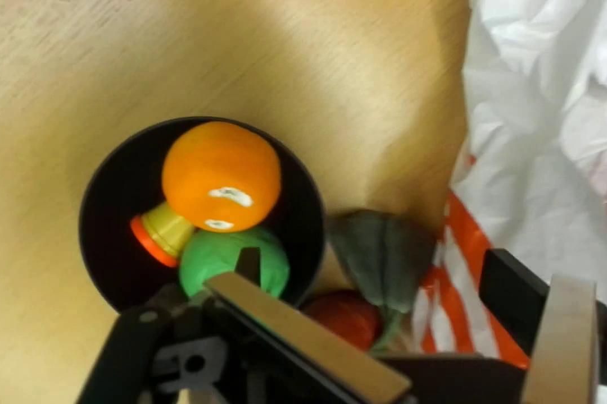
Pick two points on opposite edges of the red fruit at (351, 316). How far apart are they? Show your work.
Actual span ≈ 6.6 cm
Endpoints: (319, 294), (379, 335)
Span in pixels = √((379 − 319)² + (335 − 294)²) = 73 px
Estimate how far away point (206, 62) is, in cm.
32.1
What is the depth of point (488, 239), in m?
0.26
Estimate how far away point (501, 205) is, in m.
0.26
